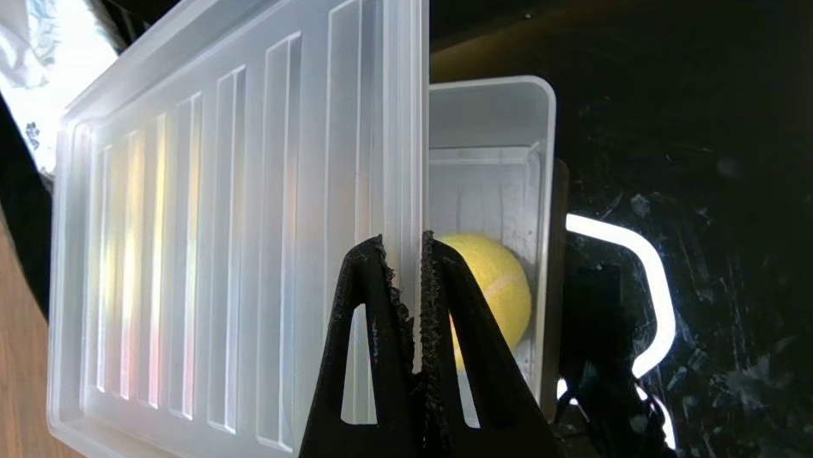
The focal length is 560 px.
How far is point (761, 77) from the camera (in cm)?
24.8
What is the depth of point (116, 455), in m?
0.235
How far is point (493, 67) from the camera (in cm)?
29.6
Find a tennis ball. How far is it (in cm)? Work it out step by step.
Pixel: (493, 262)
Endpoints: (469, 234), (527, 326)
Size in pixels = sqrt((527 - 469)^2 + (326 - 234)^2) = 109 px
True size: about 4.9 cm
Depth = focal length * true size / size in pixels = 560 * 4.9 / 109 = 25.2 cm
